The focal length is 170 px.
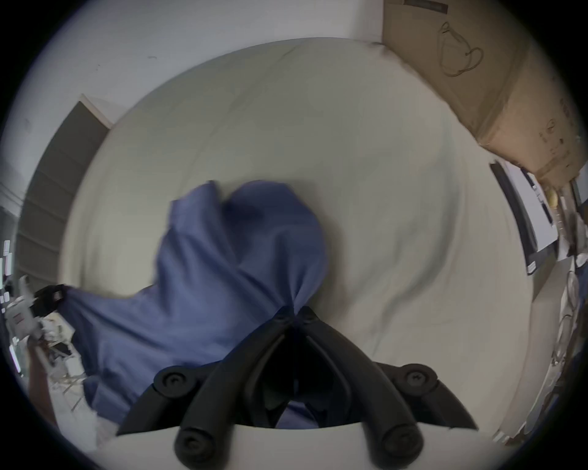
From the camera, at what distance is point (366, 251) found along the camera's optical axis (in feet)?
0.392

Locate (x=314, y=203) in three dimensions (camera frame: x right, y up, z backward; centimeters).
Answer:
(1.7, 2.5, -13.5)

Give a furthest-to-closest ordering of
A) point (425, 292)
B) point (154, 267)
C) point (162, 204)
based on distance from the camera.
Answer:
point (162, 204) → point (154, 267) → point (425, 292)

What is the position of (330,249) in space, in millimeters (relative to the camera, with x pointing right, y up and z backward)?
(26, -10, -124)

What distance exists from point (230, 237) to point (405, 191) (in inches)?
6.04

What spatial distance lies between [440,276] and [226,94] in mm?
373

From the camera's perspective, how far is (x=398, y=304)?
0.105 m

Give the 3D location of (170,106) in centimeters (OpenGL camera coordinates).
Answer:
(-29.2, 30.6, -26.5)

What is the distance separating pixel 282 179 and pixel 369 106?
15.6cm

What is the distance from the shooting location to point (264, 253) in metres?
0.123

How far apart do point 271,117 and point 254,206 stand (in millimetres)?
123

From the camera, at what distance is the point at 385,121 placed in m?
0.155

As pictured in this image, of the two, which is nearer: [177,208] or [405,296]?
[405,296]

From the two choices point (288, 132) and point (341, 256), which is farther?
point (288, 132)

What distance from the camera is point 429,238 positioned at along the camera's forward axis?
0.114m

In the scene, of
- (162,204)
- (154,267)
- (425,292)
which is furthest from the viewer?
(162,204)

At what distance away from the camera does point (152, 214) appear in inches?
6.34

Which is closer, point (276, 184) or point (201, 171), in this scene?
point (276, 184)

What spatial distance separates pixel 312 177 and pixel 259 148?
0.067m

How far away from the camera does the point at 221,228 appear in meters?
0.134

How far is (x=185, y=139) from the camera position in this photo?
0.631 feet

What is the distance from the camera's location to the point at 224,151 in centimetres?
16.8

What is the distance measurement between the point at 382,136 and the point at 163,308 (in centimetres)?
28.4
